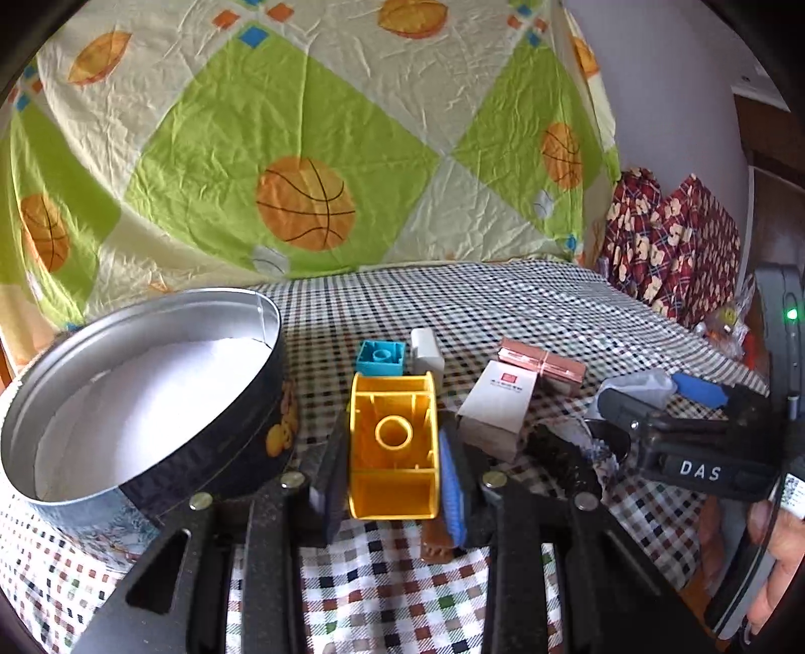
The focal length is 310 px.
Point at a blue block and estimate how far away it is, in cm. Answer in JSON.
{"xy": [380, 357], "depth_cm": 22.4}
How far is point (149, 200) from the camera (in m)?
0.33
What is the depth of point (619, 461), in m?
0.14
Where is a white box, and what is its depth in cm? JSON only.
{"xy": [498, 403], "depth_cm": 19.1}
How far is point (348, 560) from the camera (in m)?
0.12
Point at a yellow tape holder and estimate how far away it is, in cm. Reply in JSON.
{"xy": [393, 448], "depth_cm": 10.6}
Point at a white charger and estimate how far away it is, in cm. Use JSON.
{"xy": [426, 355], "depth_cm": 22.4}
